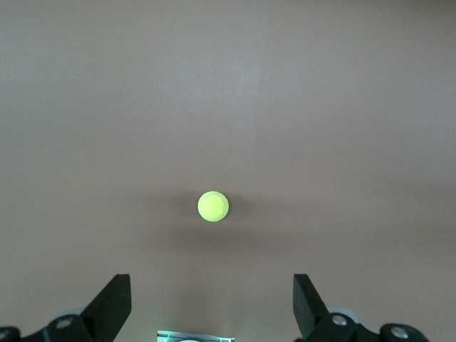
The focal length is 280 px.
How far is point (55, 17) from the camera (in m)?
0.558
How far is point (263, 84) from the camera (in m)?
0.578
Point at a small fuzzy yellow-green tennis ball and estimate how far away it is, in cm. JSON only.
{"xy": [212, 203], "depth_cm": 57.1}
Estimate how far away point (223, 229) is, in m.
0.637
